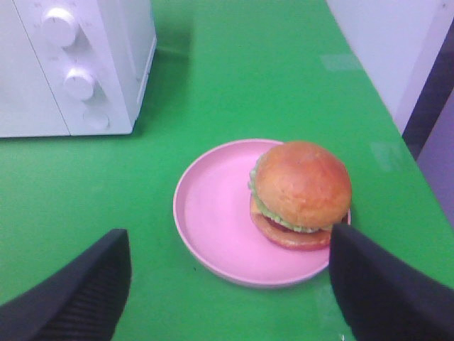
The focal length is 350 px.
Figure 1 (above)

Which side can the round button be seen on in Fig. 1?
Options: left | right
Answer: left
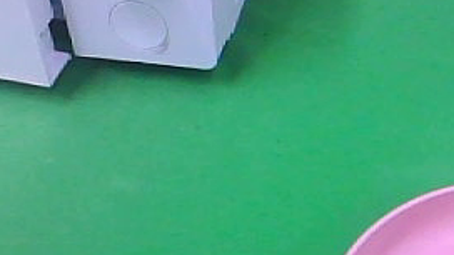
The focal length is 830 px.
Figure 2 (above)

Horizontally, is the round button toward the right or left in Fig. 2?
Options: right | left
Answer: left
